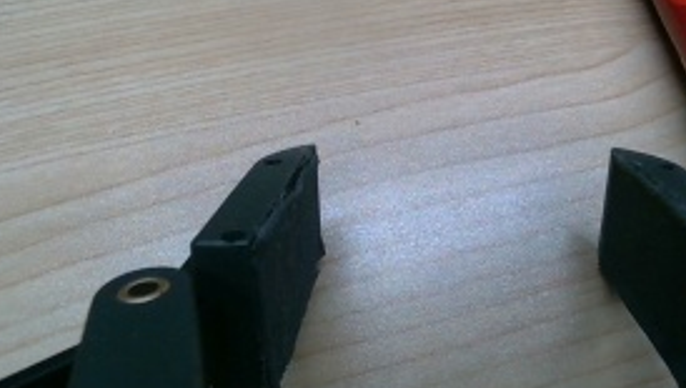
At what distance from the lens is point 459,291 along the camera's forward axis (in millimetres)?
105

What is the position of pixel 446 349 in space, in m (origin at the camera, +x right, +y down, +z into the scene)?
(0.019, 0.029, 0.101)

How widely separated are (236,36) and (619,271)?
0.10 m

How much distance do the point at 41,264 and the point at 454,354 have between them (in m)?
0.08

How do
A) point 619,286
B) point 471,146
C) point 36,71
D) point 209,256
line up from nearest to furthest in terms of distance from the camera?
point 209,256 → point 619,286 → point 471,146 → point 36,71

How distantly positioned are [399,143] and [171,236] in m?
0.05

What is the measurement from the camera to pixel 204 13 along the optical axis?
0.14 m

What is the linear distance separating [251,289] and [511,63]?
3.50 inches

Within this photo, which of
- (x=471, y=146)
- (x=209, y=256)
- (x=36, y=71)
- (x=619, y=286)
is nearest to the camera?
(x=209, y=256)

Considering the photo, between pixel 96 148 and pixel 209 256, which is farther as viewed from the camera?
pixel 96 148

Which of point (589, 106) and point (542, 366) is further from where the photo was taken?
point (589, 106)

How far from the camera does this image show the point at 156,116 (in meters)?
0.13

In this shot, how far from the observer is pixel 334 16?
13.9 centimetres

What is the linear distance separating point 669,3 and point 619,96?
2.4cm

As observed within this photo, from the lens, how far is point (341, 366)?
102mm

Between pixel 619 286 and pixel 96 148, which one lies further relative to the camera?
pixel 96 148

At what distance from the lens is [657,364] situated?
95 millimetres

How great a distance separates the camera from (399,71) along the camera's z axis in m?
0.13

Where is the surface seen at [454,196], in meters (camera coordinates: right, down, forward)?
(0.024, 0.001, 0.114)

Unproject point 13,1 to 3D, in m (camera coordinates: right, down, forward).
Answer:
(-0.086, -0.051, 0.151)

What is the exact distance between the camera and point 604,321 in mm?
100

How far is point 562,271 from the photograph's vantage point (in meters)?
0.10
